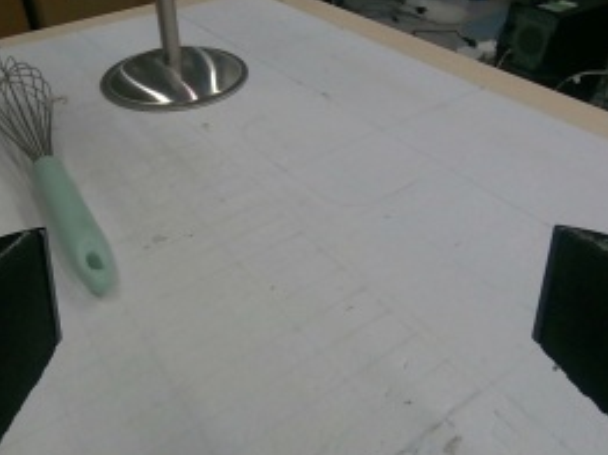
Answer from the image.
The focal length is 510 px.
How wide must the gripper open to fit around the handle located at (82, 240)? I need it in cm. Approximately 2.4 centimeters.
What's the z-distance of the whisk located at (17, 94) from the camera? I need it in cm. Looks like 49.7 centimeters.
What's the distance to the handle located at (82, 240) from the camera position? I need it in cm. Looks like 29.6 centimeters.
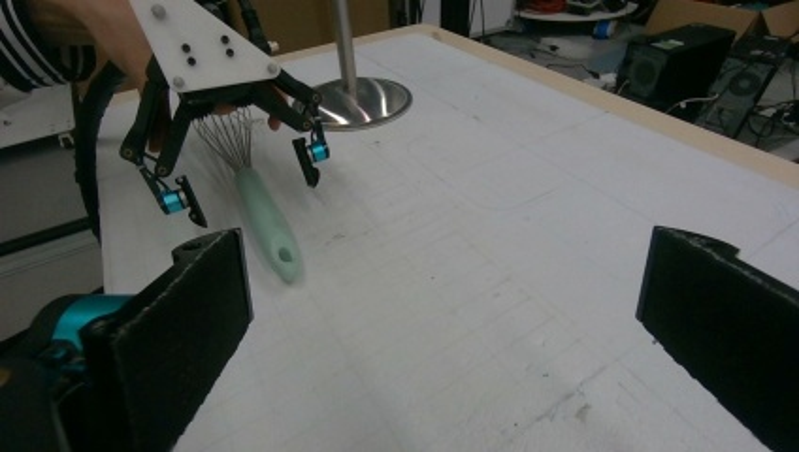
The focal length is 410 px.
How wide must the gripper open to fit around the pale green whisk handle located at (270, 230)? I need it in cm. Approximately 2.6 centimeters.
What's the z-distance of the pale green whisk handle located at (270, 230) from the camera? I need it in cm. Looks like 29.5 centimeters.
